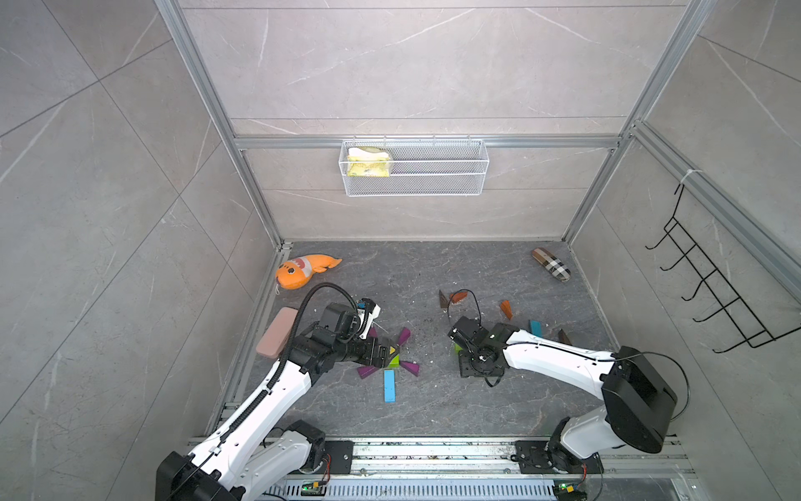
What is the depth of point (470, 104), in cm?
86.3
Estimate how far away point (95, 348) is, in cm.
54.7
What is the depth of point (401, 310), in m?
1.018
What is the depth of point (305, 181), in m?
1.060
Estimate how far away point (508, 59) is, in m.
0.779
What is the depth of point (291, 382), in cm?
50.0
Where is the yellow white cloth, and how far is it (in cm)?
(366, 161), 88.5 cm
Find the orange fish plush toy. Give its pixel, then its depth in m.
(291, 274), 1.017 m
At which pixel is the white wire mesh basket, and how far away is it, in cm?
(463, 171), 90.1 cm
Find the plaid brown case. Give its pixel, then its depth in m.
(555, 266), 1.106 m
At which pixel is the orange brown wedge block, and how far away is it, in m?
(505, 305), 1.013 m
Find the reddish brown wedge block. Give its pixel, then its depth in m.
(457, 296), 1.056 m
